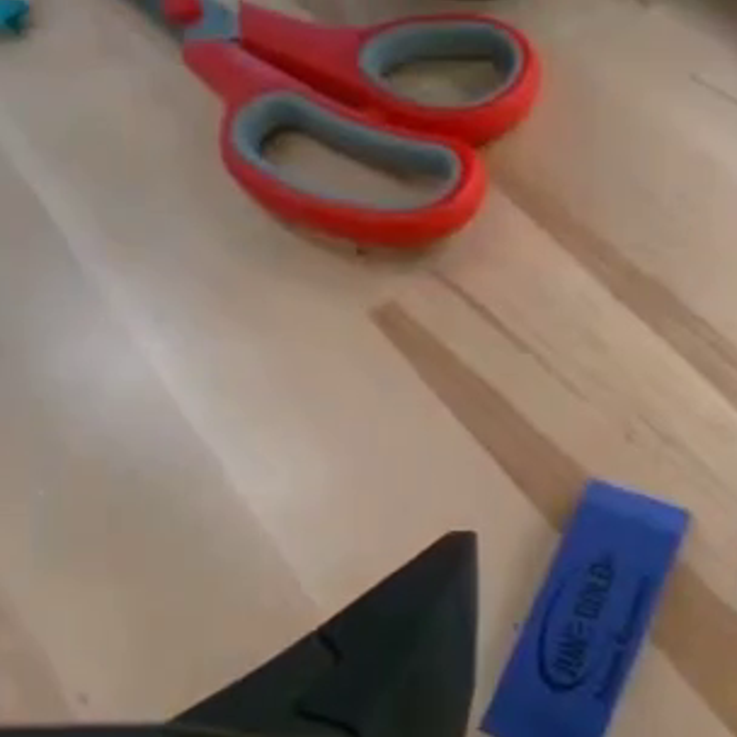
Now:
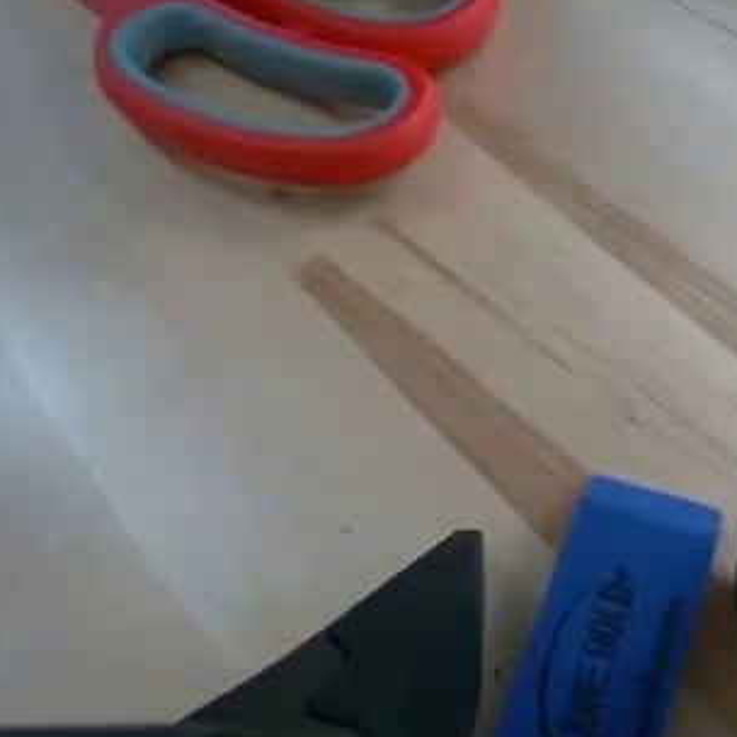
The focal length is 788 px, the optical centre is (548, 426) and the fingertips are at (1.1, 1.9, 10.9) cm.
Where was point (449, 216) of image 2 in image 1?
[491, 268]
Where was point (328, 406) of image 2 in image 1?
[395, 419]
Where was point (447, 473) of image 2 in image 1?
[481, 476]
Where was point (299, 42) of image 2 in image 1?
[376, 127]
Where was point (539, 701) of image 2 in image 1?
[538, 647]
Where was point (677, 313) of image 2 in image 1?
[673, 353]
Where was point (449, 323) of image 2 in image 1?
[488, 356]
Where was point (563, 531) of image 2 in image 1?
[566, 522]
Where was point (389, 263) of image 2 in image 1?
[442, 306]
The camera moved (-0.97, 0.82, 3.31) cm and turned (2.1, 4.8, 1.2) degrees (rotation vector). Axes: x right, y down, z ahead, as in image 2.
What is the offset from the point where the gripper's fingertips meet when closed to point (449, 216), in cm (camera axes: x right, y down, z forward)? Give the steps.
In image 1: (491, 268)
Lens distortion: small
Corrected for the turn = (491, 268) rotated by (-2.1, -4.8, -1.2) degrees = (422, 298)
Shift in y = 298 − 216 = 82 px
Pixels from centre = 298 − 426 = -128 px
Depth = (focal length × move down − pixels from centre × move ahead) / shift = (788 × 0.82 − (-128) × 3.31) / 82 = (646.16 − (-423.68)) / 82 = 1069.84 / 82 = 13.0 cm
Right of the camera = (x − centre x) × depth / focal length = (449 − 548) × 13.0 / 788 = -1.6 cm
Down from the camera = (y − centre y) × depth / focal length = (216 − 426) × 13.0 / 788 = -3.5 cm
Offset = (right, down, depth) − fingertips = (-1.6, -3.5, 13.0) − (1.1, 1.9, 10.9) = (-2.7, -5.4, 2.1) cm
Between the fingers? no
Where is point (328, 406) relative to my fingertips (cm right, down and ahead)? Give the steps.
In image 1: (395, 419)
Lens distortion: small
Corrected for the turn = (395, 419) rotated by (-2.1, -4.8, -1.2) degrees = (325, 452)
Shift in y = 452 − 406 = 46 px
Pixels from centre = 452 − 426 = 26 px
Depth = (focal length × move down − pixels from centre × move ahead) / shift = (788 × 0.82 − 26 × 3.31) / 46 = (646.16 − 86.06) / 46 = 560.1 / 46 = 12.2 cm
Right of the camera = (x − centre x) × depth / focal length = (328 − 548) × 12.2 / 788 = -3.4 cm
Down from the camera = (y − centre y) × depth / focal length = (406 − 426) × 12.2 / 788 = -0.3 cm
Offset = (right, down, depth) − fingertips = (-3.4, -0.3, 12.2) − (1.1, 1.9, 10.9) = (-4.5, -2.2, 1.3) cm
Between the fingers? no
